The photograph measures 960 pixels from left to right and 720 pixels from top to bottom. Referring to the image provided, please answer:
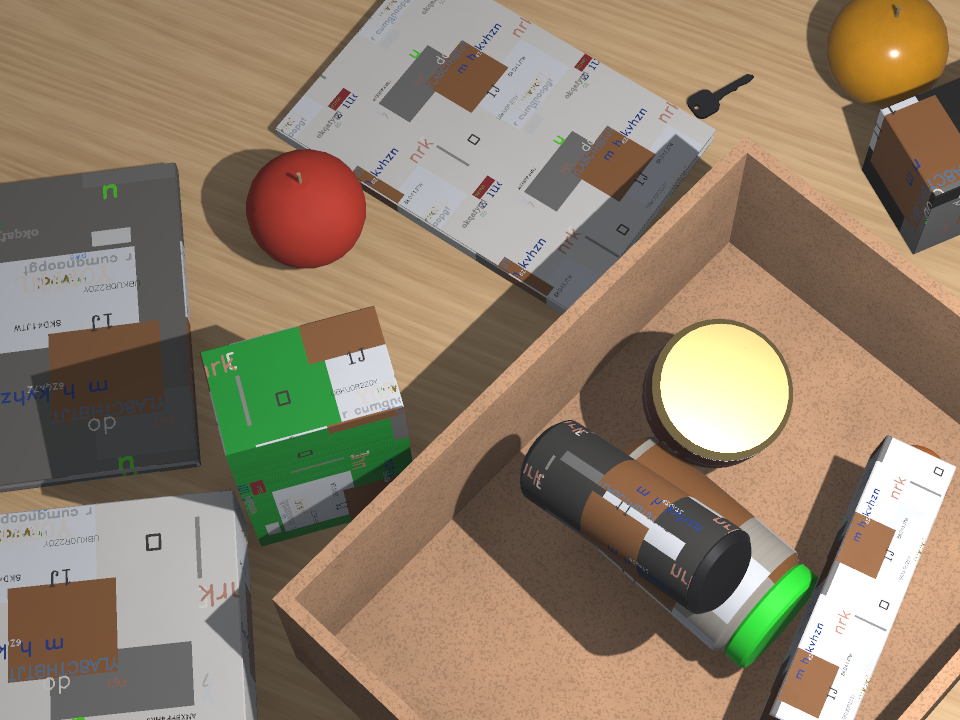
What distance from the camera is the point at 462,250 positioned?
4.228 ft

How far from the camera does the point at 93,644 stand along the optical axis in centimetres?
112.6

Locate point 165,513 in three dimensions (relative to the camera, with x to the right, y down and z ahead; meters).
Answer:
(-0.186, 0.091, 1.157)

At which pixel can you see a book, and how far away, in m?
(500, 140), 1.312 m

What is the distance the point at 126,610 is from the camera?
1.134 meters

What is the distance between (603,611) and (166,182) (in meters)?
0.410

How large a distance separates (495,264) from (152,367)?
0.231m

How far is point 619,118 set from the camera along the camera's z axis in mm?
1317

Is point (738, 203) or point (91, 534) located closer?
point (91, 534)

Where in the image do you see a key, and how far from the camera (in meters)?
(713, 99), 1.331 meters

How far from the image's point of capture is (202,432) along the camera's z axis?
1.244 m

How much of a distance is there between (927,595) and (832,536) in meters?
0.067

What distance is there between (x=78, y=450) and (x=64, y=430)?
17 mm

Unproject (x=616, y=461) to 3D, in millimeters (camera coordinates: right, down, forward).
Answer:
(76, 57, 1094)

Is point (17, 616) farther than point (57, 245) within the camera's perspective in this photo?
No

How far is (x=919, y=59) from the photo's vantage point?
1.270 m

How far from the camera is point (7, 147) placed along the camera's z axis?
133.3 centimetres

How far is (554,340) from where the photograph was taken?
1.132 metres

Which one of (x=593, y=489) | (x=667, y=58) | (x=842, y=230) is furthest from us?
(x=667, y=58)
